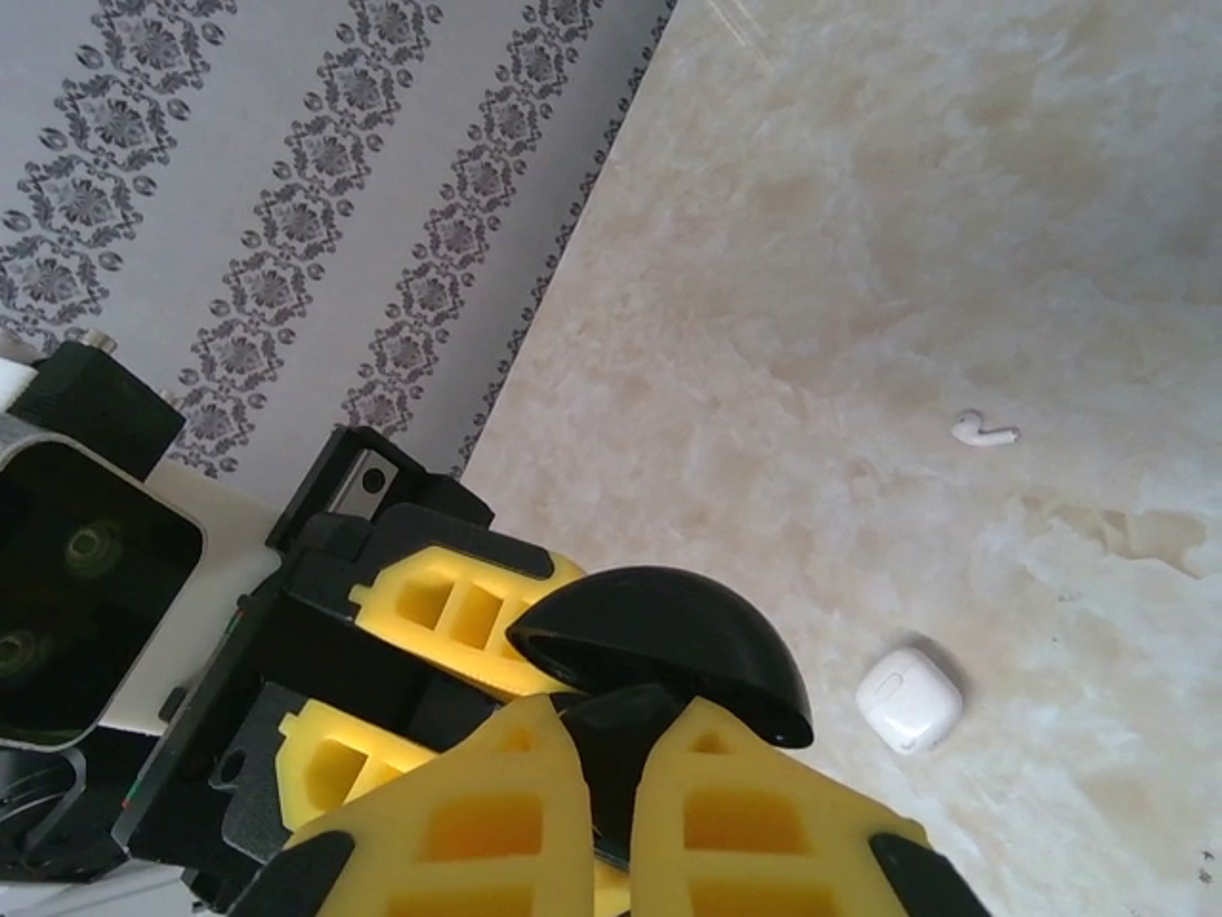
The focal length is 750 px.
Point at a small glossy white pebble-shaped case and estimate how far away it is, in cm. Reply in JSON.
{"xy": [907, 698], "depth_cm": 36.9}
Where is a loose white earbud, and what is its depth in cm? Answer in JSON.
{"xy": [978, 436], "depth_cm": 40.1}
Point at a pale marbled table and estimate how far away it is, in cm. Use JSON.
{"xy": [917, 230], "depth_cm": 46.4}
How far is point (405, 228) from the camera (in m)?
0.671
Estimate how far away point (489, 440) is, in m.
0.696
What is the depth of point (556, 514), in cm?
60.6
